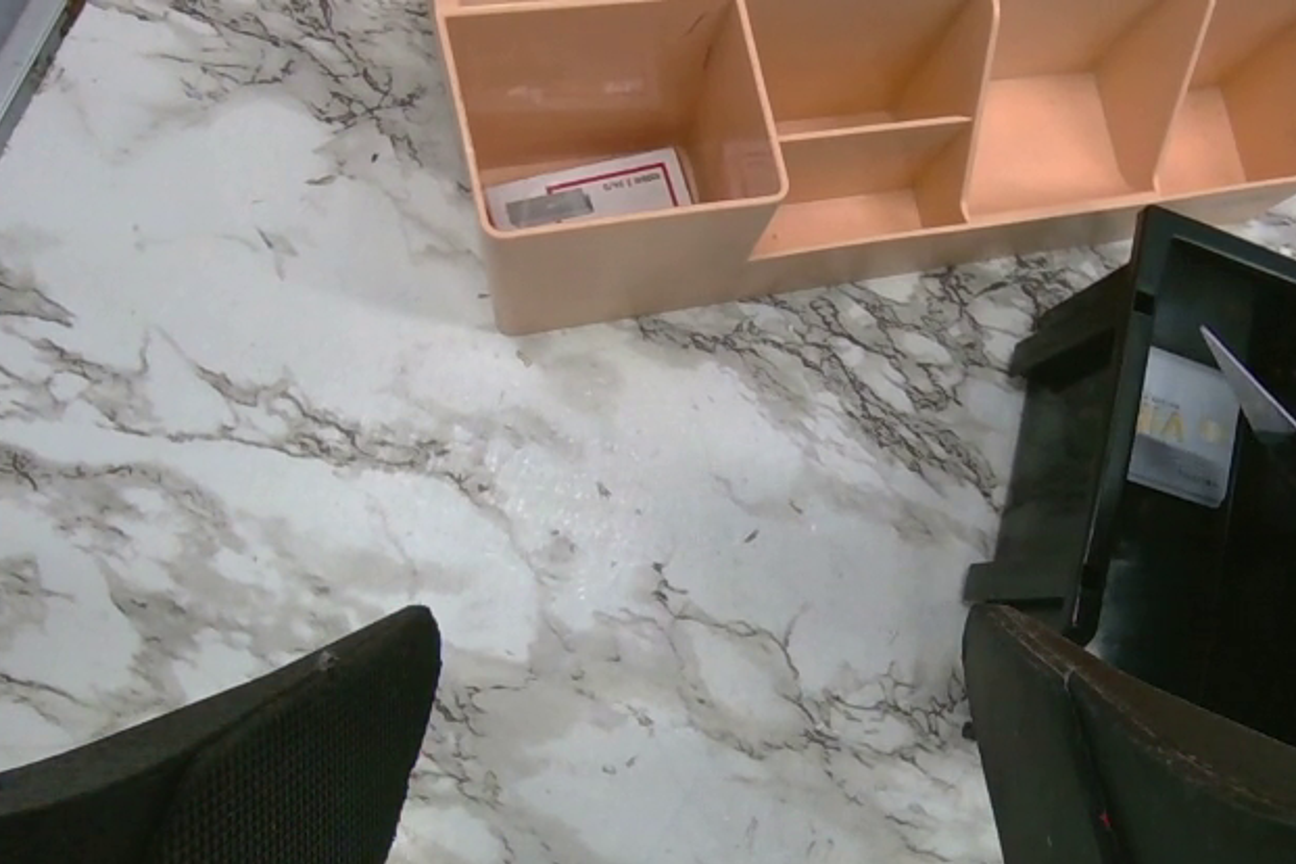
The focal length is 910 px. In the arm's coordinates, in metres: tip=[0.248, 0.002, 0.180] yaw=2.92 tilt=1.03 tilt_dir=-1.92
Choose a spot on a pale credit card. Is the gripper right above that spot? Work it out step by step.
Pale credit card: pixel (1188, 418)
Going straight down, the gripper lands at: (616, 631)
Offset right in the picture ≈ 0.228 m
Offset up in the picture ≈ 0.085 m
Picture right, in the arm's axes = (cos(yaw), sin(yaw)) = (cos(2.92), sin(2.92)) = (-0.976, 0.220)
Picture up, in the arm's axes = (-sin(yaw), cos(yaw)) = (-0.220, -0.976)
Move = offset right × picture right + offset up × picture up = 0.228 × (-0.976, 0.220) + 0.085 × (-0.220, -0.976) = (-0.241, -0.033) m
New position = tip + move = (0.248, 0.002) + (-0.241, -0.033) = (0.007, -0.031) m
Distance to move = √((-0.241)² + (-0.033)²) = 0.243 m
Lined up (within 0.02 m)? 0.243 ≥ 0.02, so no
